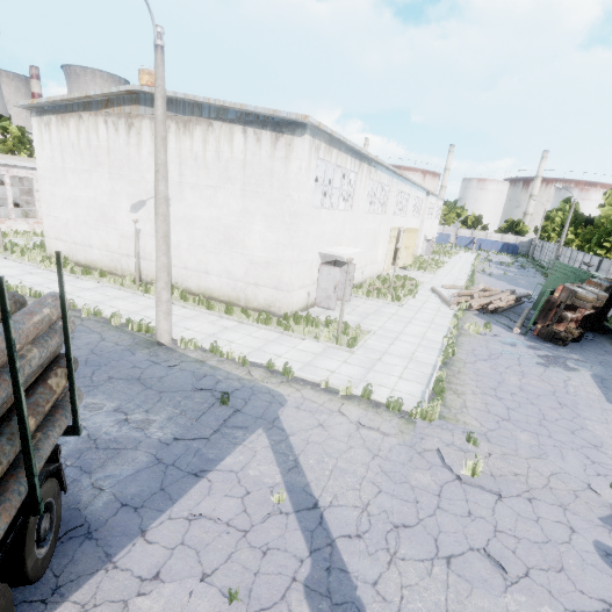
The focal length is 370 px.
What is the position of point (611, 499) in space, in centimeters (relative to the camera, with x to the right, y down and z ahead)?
(650, 413, 735)

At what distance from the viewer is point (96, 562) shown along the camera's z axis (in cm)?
515

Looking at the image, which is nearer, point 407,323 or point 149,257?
point 407,323

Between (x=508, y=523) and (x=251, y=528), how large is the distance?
15.5 ft

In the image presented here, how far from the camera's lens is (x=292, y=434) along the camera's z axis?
8.51 metres

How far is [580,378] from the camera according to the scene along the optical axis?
45.6ft

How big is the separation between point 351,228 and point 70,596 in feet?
66.5

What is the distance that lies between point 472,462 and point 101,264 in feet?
69.1

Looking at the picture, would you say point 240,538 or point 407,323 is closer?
point 240,538

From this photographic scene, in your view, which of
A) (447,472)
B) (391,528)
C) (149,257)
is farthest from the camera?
(149,257)

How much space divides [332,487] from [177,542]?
2888mm

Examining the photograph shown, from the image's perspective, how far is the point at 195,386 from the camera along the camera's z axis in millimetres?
10202

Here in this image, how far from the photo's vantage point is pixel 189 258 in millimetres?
18636

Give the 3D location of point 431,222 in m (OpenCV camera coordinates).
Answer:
(17.85, -11.68, 52.85)

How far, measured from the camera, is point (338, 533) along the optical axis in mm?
5957

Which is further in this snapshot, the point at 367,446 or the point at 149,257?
the point at 149,257

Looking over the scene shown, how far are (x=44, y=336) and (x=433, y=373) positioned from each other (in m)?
11.5

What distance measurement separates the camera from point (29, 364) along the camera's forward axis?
4.01 metres

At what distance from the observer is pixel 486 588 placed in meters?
5.22

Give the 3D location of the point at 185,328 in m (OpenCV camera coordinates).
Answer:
(-4.63, 0.90, 14.54)

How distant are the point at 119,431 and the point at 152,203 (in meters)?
13.8

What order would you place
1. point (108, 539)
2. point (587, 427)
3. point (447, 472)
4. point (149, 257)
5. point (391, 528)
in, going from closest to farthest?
point (108, 539), point (391, 528), point (447, 472), point (587, 427), point (149, 257)

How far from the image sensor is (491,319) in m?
21.2
